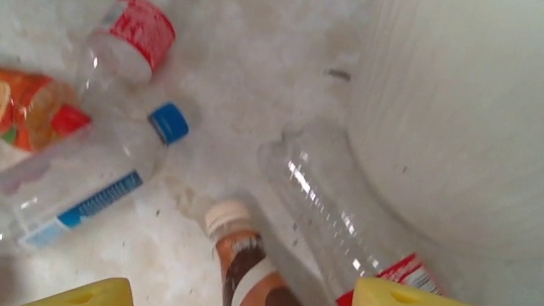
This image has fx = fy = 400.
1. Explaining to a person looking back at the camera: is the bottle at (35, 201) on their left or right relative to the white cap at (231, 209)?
right
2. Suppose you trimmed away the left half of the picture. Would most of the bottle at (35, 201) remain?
no
